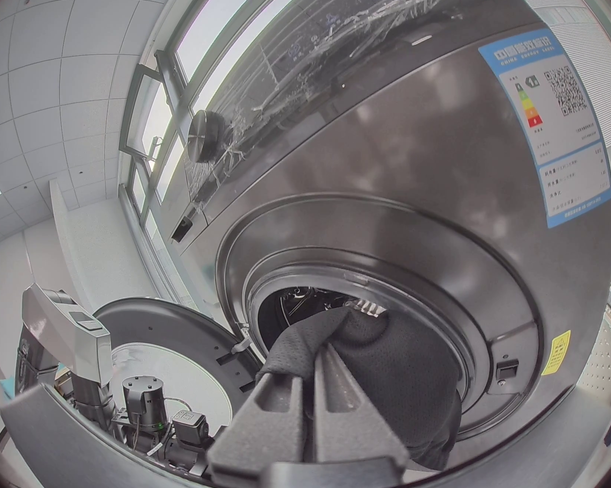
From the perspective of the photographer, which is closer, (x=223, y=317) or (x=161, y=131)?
(x=223, y=317)

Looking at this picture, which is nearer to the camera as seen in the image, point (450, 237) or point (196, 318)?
point (450, 237)

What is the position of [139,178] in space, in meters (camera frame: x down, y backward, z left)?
(-0.896, -2.063, 2.329)

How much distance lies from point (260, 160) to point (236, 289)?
214mm

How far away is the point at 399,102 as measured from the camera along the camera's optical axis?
3.31 inches

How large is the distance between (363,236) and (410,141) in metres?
0.074

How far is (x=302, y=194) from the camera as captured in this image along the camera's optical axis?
0.145 meters

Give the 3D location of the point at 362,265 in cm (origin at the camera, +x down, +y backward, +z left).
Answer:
(1.8, -15.1, -4.6)

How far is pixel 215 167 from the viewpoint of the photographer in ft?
0.583

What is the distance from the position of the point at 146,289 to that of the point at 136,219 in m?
1.198

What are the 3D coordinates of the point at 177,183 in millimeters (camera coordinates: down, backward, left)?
(-95, -259, 202)

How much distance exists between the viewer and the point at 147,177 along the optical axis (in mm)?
2117

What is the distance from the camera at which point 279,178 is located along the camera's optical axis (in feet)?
0.492

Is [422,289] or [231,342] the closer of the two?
[422,289]

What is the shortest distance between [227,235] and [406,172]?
0.663 feet

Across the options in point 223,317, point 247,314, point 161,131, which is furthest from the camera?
point 161,131

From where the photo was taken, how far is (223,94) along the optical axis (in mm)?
149

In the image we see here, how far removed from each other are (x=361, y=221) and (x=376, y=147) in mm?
54

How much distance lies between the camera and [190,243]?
0.303 meters

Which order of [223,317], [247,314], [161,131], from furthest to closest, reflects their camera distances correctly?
[161,131] → [223,317] → [247,314]

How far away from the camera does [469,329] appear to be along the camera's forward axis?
114 millimetres

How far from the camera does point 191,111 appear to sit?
1.233 metres

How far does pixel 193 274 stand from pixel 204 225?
6.28 inches
